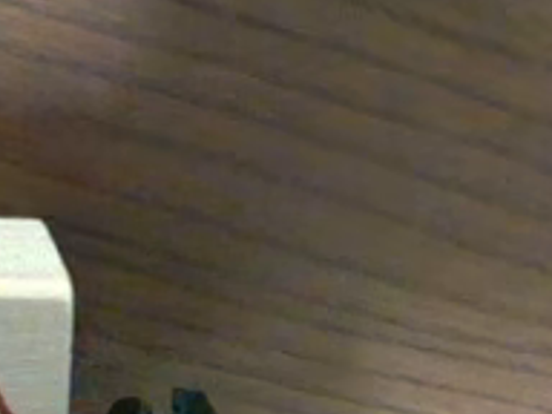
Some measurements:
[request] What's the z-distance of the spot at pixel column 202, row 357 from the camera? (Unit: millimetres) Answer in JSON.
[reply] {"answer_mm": 108}
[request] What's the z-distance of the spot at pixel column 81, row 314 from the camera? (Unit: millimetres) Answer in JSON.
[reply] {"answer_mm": 103}
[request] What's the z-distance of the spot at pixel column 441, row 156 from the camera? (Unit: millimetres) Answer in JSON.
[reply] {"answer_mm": 114}
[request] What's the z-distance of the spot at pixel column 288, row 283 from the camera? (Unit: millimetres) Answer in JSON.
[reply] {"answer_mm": 110}
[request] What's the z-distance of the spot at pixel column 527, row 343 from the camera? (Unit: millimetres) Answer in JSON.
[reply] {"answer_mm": 122}
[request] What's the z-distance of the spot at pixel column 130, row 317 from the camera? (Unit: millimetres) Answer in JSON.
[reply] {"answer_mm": 105}
